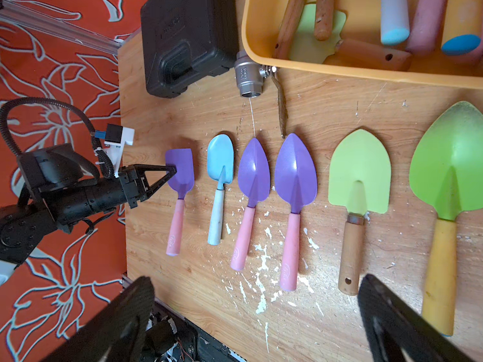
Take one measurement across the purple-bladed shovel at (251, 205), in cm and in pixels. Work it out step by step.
Physical size ≈ 17.5 cm
Edge pixels: (248, 247), (257, 139)
Size in pixels = √((257 − 248)² + (247 − 139)²) = 108 px
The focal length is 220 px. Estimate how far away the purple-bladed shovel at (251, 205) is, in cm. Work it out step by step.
Depth = focal length × physical size ÷ size in pixels = 220 × 17.5 ÷ 108 = 35.6 cm
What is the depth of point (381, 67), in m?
0.23
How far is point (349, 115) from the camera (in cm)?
28.6
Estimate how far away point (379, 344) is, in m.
0.08
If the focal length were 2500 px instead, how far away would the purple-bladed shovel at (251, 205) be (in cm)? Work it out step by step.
Depth = focal length × physical size ÷ size in pixels = 2500 × 17.5 ÷ 108 = 405.1 cm
